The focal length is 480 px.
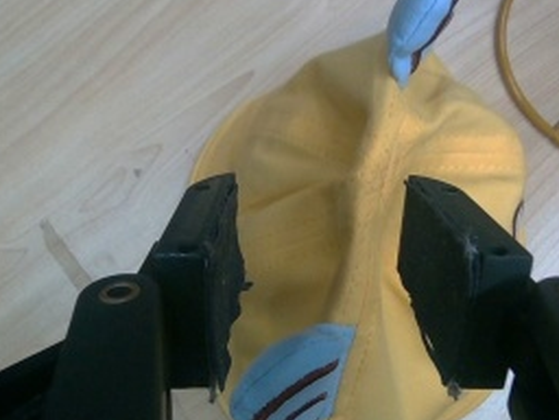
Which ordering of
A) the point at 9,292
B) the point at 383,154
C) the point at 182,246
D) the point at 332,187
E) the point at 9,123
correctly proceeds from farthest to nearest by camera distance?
the point at 9,123, the point at 9,292, the point at 332,187, the point at 383,154, the point at 182,246

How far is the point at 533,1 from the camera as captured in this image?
0.949 feet

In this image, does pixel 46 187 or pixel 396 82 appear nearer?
pixel 396 82

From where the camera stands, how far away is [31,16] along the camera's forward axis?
312 millimetres

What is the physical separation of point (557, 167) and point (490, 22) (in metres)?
0.097

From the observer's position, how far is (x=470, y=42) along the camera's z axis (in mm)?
286

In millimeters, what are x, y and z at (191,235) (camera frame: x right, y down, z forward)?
(-15, 4, 82)

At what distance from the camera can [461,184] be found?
0.545ft

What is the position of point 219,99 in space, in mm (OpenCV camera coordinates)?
(-37, -68, 290)

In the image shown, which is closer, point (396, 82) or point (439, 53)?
point (396, 82)

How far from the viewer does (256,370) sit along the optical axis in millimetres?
128

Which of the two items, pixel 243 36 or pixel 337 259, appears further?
pixel 243 36

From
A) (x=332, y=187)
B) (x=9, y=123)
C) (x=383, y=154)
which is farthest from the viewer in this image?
(x=9, y=123)

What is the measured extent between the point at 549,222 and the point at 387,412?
16.0 centimetres

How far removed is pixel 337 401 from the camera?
15.5 cm

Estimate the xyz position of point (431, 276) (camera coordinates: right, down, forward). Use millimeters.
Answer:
(29, 13, 90)

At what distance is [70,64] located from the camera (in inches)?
11.92

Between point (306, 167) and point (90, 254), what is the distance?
0.154m

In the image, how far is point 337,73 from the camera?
0.602ft

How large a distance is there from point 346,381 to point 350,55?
11.8cm

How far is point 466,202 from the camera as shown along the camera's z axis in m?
0.092

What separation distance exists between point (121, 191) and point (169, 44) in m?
0.099
